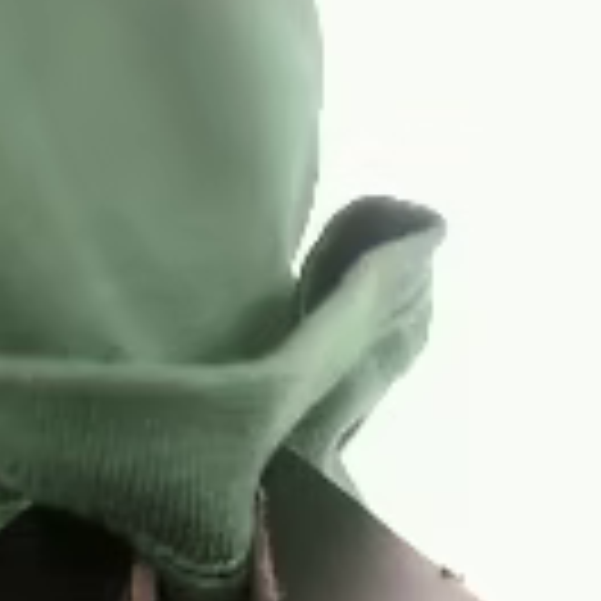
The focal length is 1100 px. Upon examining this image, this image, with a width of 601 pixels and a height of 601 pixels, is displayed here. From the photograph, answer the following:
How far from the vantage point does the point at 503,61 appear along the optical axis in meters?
0.38

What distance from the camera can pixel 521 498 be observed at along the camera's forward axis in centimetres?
44.7

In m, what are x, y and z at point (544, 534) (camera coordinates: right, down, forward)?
(0.100, 0.096, 0.459)

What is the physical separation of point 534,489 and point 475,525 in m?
0.03

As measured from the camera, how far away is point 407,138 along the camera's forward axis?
0.37m

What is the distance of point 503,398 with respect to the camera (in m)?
0.43

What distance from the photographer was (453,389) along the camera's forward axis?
1.350 feet

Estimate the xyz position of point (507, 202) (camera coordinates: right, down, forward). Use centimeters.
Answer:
(7.4, -3.5, 40.0)

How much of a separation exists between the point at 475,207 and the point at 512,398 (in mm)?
82

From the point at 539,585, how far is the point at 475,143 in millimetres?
195

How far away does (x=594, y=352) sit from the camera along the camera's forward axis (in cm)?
44.8

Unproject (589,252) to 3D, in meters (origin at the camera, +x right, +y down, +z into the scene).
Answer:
(0.111, -0.018, 0.430)

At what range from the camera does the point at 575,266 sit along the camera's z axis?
0.43 metres

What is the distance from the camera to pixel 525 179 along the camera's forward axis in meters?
0.40

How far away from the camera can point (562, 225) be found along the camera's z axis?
16.47 inches

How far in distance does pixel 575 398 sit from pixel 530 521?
0.05 m

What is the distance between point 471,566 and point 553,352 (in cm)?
9.0

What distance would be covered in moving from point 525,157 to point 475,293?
0.05 m
